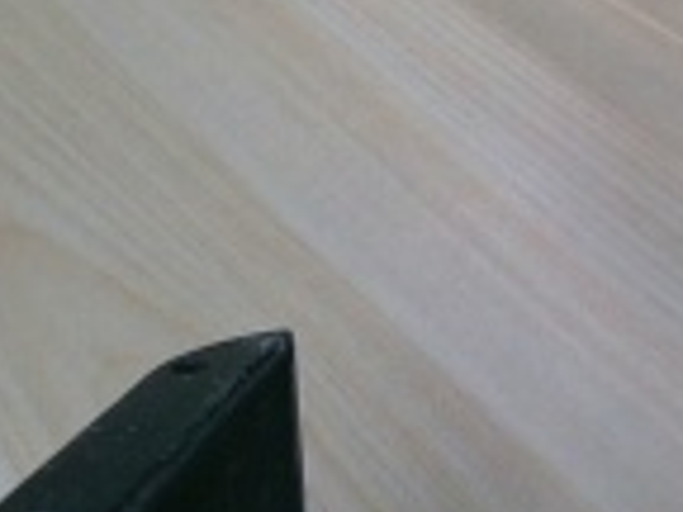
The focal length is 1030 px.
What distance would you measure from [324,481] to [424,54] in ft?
0.280

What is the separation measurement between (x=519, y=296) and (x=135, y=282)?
0.064 meters

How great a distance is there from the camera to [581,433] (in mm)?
149

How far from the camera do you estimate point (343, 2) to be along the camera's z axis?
212mm

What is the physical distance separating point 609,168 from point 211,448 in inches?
4.46

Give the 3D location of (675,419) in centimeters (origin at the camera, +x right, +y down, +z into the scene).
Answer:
(4.9, 2.4, 14.6)

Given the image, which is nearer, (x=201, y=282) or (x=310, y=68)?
(x=201, y=282)

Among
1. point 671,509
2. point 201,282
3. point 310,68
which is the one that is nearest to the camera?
point 671,509

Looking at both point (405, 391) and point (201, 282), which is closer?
point (405, 391)

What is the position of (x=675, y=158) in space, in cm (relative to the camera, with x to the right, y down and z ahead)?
(5.7, -1.7, 17.2)

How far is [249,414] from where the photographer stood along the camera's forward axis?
8.6 centimetres

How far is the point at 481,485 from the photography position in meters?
0.149

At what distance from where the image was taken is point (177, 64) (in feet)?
0.695

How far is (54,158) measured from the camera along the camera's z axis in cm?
20.5

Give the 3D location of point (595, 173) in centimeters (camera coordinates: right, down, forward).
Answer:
(4.4, -1.5, 17.5)

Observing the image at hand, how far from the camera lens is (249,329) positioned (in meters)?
0.174

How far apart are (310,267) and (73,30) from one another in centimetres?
7.9

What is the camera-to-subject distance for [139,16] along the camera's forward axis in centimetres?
22.2

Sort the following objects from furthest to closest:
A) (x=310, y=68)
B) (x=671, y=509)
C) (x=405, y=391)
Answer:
1. (x=310, y=68)
2. (x=405, y=391)
3. (x=671, y=509)

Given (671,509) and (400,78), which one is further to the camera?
(400,78)

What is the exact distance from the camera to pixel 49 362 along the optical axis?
17.9cm

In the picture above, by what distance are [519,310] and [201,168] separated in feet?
0.215

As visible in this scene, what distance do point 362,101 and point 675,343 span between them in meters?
0.076
